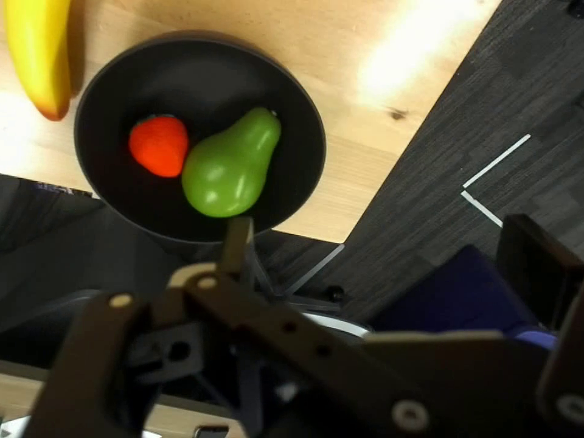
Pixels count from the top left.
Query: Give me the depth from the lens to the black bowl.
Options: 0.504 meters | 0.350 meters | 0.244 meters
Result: 0.350 meters
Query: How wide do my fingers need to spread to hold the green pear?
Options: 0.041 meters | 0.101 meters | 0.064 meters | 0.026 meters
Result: 0.064 meters
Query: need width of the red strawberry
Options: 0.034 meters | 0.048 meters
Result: 0.048 meters
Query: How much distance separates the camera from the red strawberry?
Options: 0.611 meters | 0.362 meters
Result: 0.362 meters
